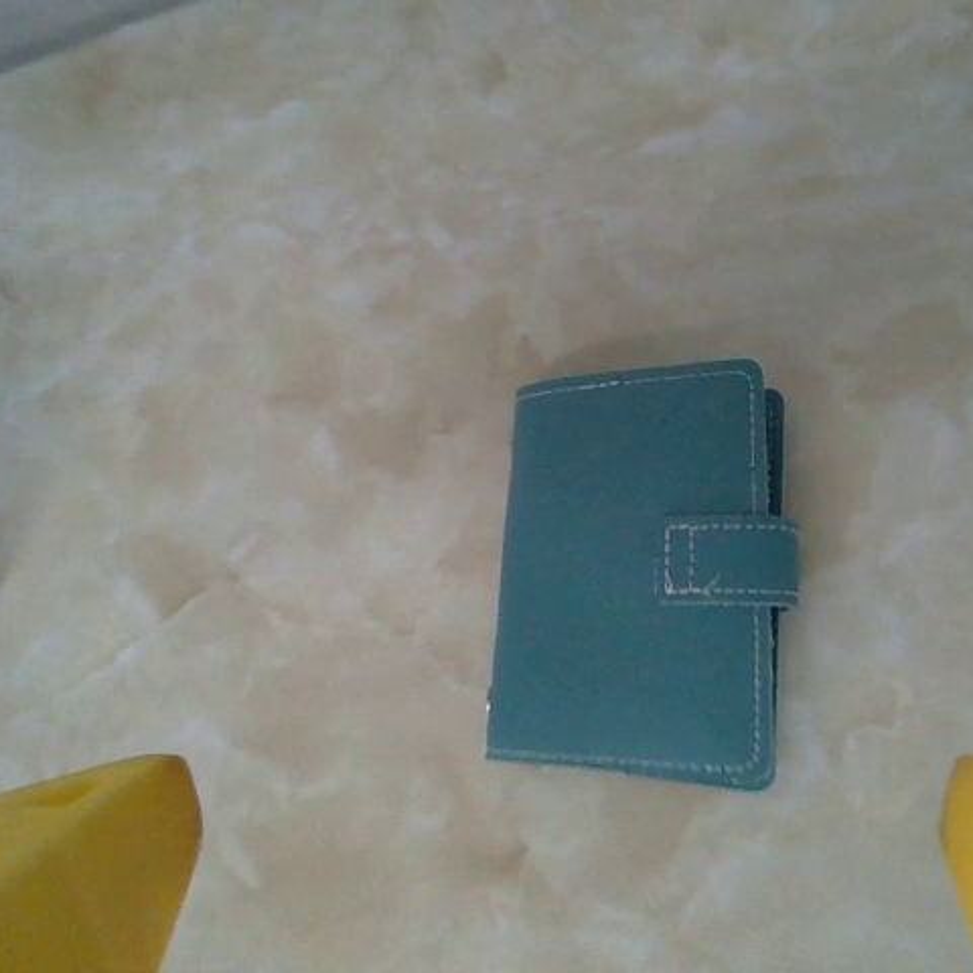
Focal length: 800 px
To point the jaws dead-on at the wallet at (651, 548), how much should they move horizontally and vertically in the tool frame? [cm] 2.1 centimetres right / 2.9 centimetres down
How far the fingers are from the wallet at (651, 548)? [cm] about 11.5 centimetres
